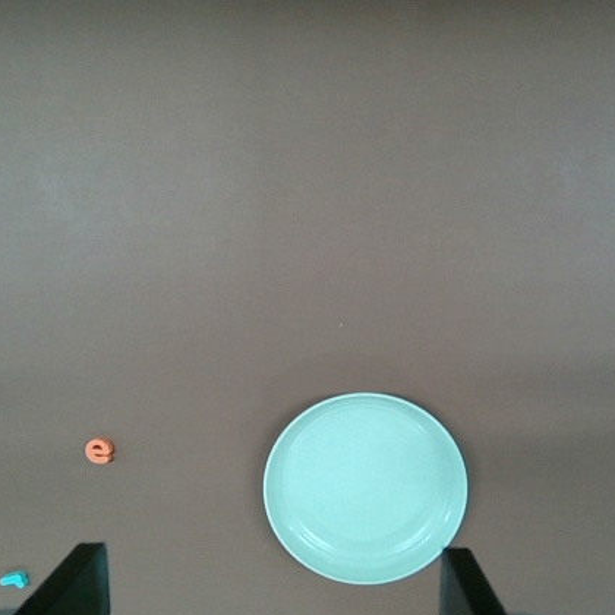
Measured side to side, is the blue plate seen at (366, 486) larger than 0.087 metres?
yes
